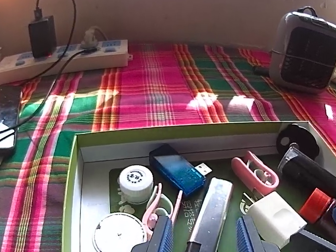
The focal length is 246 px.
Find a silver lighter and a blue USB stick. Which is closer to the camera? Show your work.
Silver lighter: pixel (210, 217), depth ≈ 18.1 cm
Blue USB stick: pixel (178, 168), depth ≈ 20.7 cm
Comparison: 18.1 < 20.7
Answer: silver lighter
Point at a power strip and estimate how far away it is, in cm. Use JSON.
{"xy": [64, 60], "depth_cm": 32.8}
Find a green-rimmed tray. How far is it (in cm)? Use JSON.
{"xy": [70, 191], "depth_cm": 15.9}
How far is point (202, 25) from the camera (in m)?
0.468
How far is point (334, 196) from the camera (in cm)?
20.3
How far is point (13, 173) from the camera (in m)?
0.191
